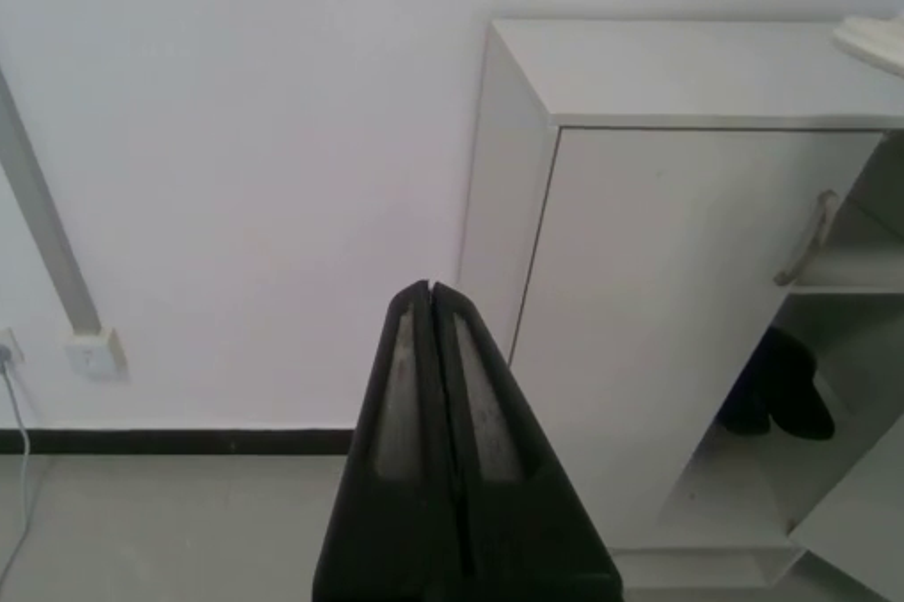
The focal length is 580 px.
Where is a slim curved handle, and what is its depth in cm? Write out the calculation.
Pixel: (789, 274)
Edge pixels: (786, 285), (836, 193)
Span in pixels = √((836 − 786)² + (285 − 193)²) = 105 px
Physical span ≈ 8.2 cm
Distance = focal length × physical span ÷ span in pixels = 580 × 8.2 ÷ 105 = 45.3 cm
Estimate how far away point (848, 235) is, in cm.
67.0
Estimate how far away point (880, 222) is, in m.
0.700
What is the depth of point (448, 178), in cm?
73.1
